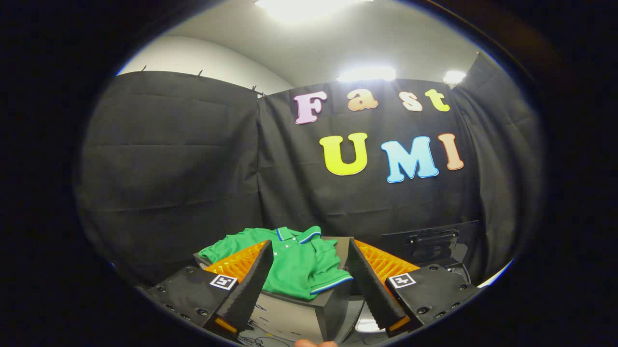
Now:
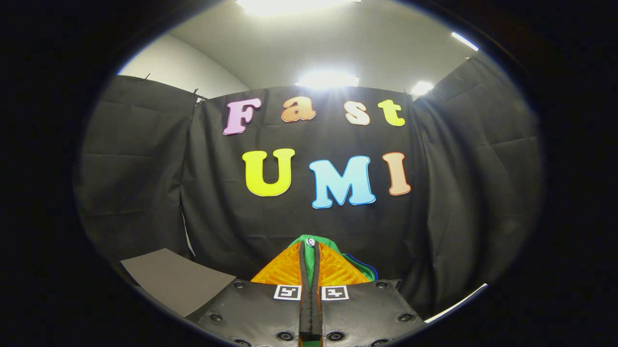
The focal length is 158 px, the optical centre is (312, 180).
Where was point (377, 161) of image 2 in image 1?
[435, 141]
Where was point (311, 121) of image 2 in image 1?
[375, 109]
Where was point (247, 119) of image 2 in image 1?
[317, 110]
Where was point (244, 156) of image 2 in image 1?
[321, 141]
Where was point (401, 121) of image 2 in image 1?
[447, 107]
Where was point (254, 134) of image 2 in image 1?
[327, 122]
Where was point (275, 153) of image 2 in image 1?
[350, 137]
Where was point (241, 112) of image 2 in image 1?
[309, 103]
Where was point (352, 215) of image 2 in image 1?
[421, 187]
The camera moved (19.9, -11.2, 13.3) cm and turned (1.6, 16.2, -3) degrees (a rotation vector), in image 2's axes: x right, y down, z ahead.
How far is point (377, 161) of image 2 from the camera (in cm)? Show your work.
Match in image 1: (435, 141)
Lens distortion: too large to triangulate
Depth by eye ≈ 88.6 cm
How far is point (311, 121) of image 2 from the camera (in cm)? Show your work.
Match in image 1: (375, 109)
Lens distortion: too large to triangulate
Depth by eye ≈ 95.2 cm
